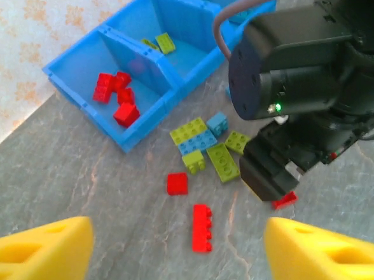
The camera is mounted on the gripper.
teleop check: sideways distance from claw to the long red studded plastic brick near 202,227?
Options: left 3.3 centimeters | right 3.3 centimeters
right 3.3 centimeters
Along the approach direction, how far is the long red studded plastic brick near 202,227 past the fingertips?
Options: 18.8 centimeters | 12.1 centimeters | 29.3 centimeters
18.8 centimeters
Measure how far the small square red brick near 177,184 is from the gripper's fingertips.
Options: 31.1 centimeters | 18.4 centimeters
31.1 centimeters
